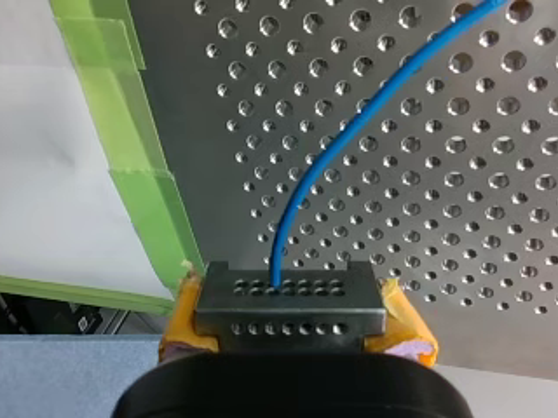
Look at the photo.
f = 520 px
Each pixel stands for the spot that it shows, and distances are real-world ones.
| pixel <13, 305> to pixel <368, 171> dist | 762 mm |
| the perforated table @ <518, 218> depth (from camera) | 262 mm |
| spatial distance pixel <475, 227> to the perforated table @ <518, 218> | 22 mm |
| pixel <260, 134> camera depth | 274 mm |
